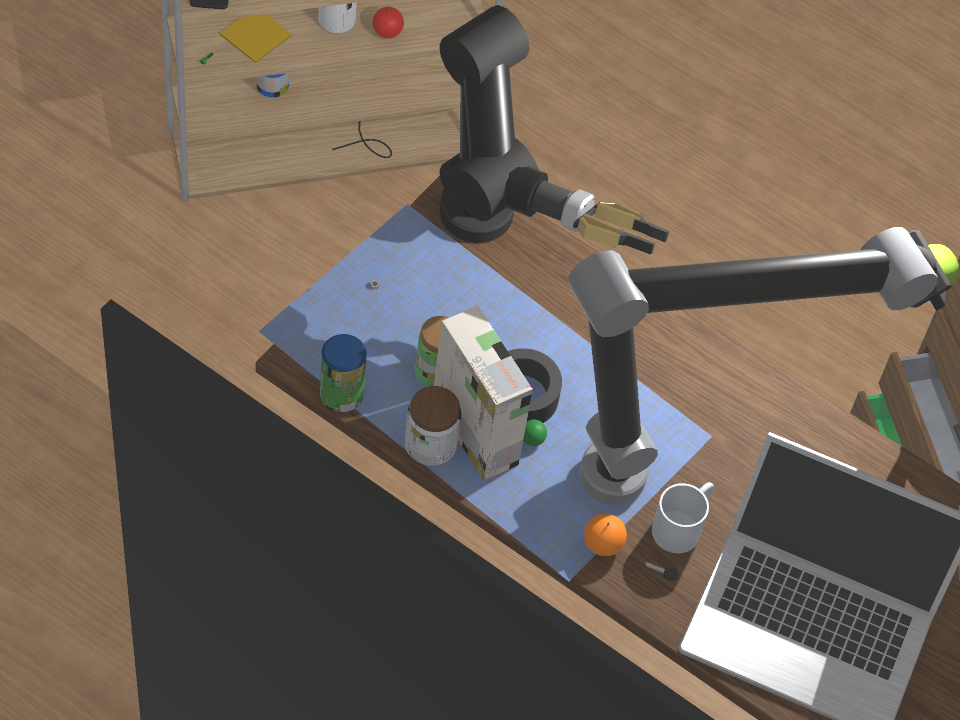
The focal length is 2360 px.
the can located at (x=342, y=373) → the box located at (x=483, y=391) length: 23 cm
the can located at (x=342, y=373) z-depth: 346 cm
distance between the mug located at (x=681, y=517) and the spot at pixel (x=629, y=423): 23 cm
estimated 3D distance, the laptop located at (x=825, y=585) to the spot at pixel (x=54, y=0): 248 cm
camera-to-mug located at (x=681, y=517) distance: 350 cm
